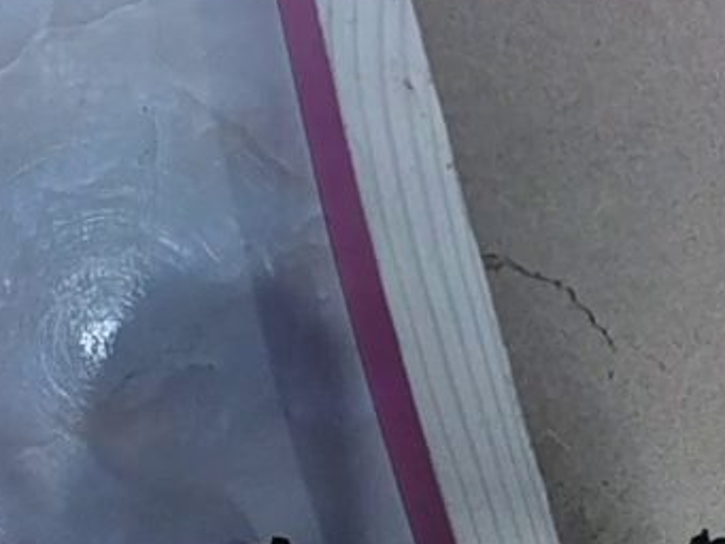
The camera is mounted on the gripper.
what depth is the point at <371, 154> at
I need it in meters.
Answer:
0.10 meters or so.
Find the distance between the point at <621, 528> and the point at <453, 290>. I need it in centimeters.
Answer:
The distance is about 5 centimeters.
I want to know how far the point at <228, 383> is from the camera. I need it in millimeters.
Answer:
Maybe 107 millimeters.
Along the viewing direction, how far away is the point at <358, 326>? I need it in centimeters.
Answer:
About 10 centimeters.
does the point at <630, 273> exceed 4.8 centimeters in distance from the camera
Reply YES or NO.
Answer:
YES
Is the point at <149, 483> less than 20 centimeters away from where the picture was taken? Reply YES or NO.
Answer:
YES
